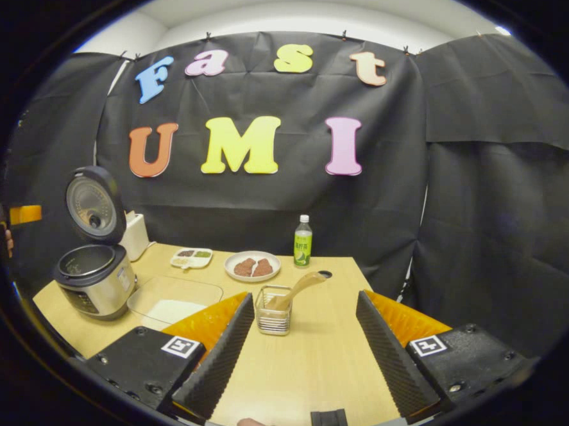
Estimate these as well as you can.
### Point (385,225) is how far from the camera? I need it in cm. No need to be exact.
94

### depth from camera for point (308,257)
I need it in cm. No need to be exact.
73

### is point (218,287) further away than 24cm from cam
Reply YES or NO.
YES.

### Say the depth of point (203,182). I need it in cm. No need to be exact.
89

